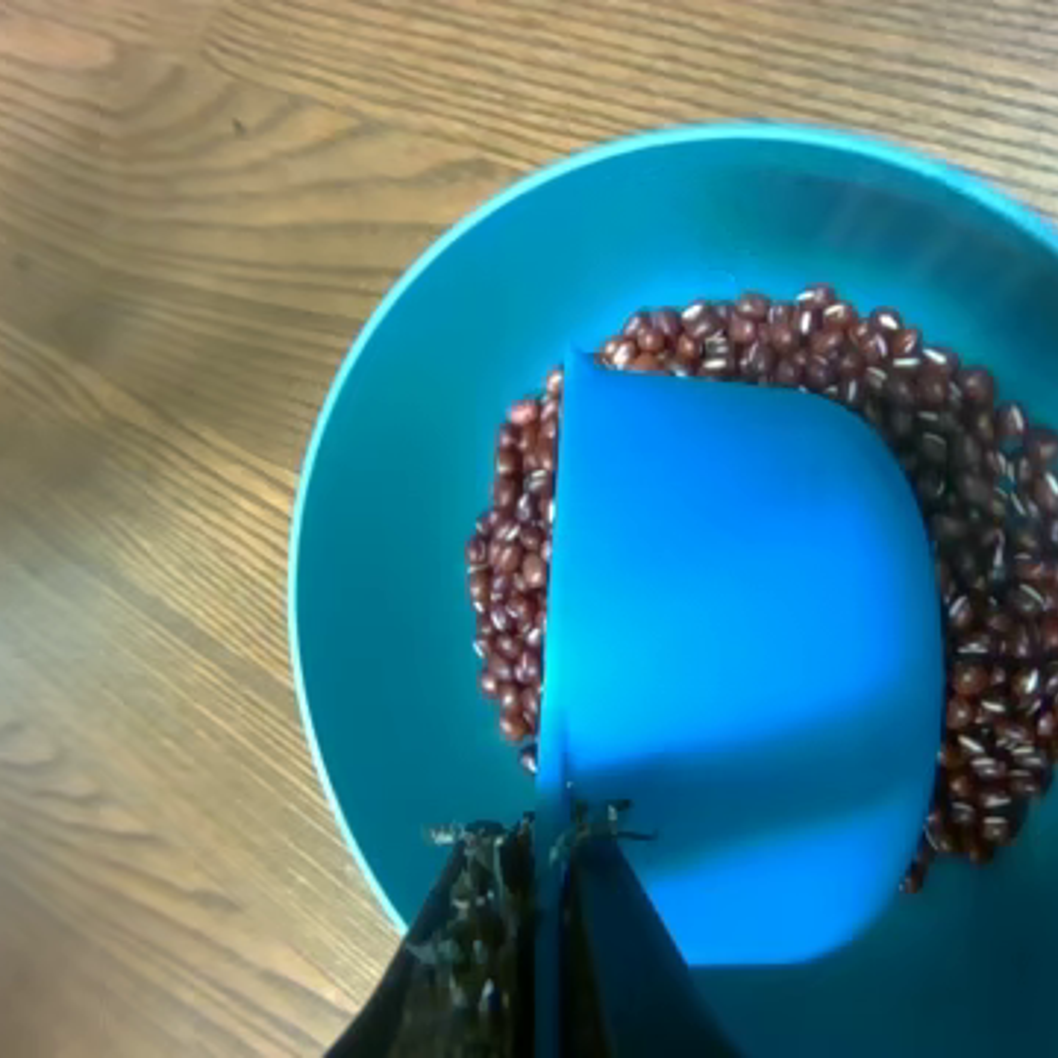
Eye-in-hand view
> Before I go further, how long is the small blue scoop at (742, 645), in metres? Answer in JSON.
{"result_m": 0.068}
